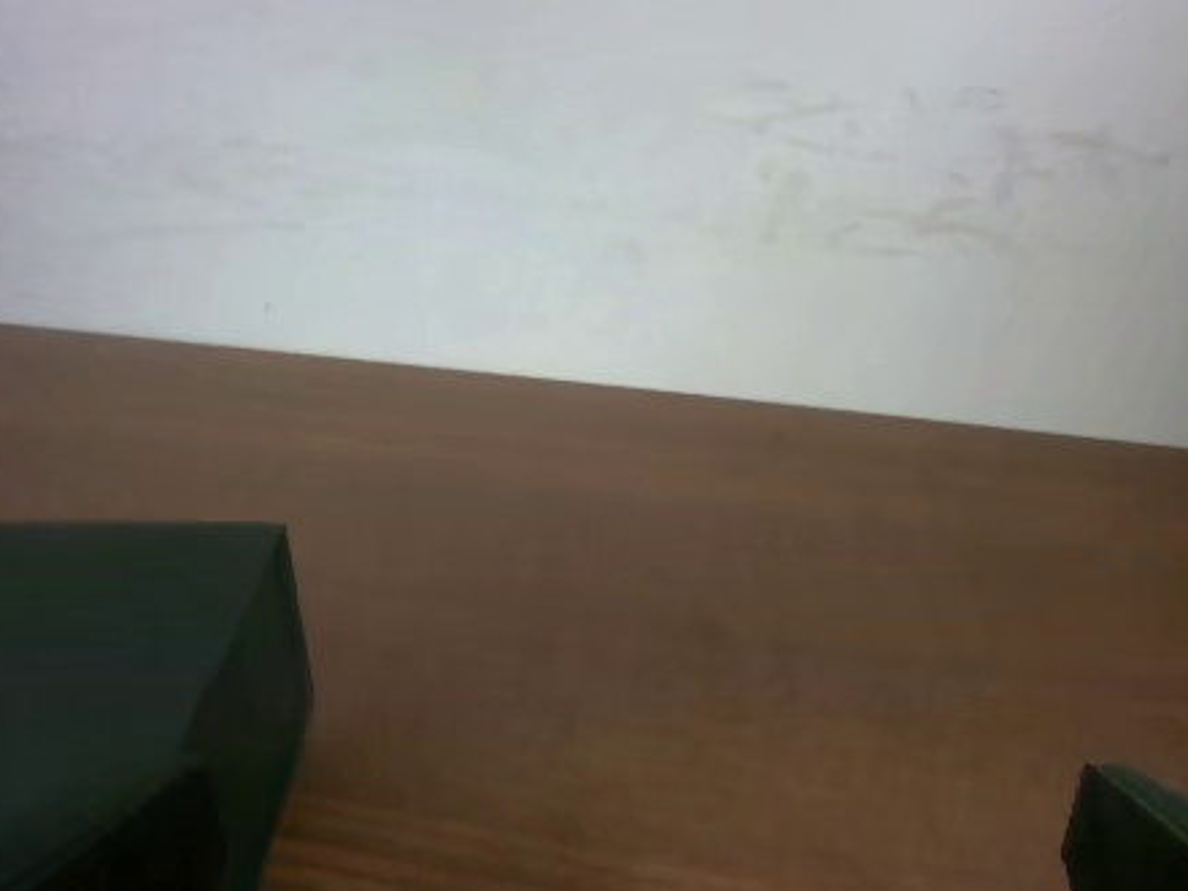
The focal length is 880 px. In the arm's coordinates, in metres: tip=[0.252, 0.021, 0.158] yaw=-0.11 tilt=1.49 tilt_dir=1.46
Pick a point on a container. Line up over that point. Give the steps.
Container: pixel (6, 679)
Where the gripper would land: below the image
Offset right in the image ≈ -0.160 m
Offset up in the image ≈ 0.104 m
Image right, in the arm's axes = (cos(yaw), sin(yaw)) = (cos(-0.11), sin(-0.11)) = (0.994, -0.110)
Image up, in the arm's axes = (-sin(yaw), cos(yaw)) = (0.110, 0.994)
Move = offset right * image right + offset up * image up = -0.160 * (0.994, -0.110) + 0.104 * (0.110, 0.994) = (-0.148, 0.121) m
Goal = tip + move = (0.252, 0.021) + (-0.148, 0.121) = (0.104, 0.142) m
Distance to move = sqrt((-0.148)^2 + 0.121^2) = 0.191 m
Lined up already (within 0.02 m)? 0.191 >= 0.02, so no
